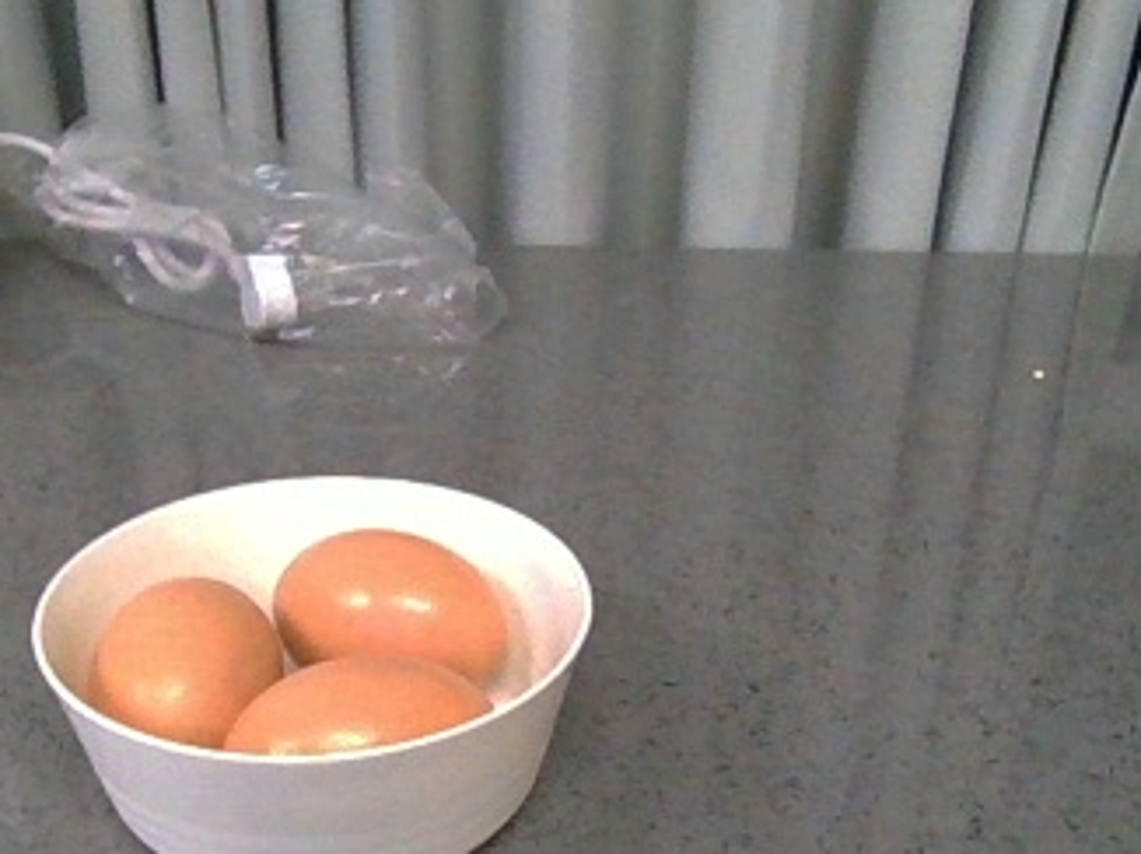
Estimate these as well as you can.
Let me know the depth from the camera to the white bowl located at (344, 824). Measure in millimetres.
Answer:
Around 264 millimetres.
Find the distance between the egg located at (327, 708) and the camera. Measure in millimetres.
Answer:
Around 272 millimetres.
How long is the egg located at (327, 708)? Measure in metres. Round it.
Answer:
Around 0.05 metres.
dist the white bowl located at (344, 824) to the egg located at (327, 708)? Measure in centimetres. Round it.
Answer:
Around 2 centimetres.
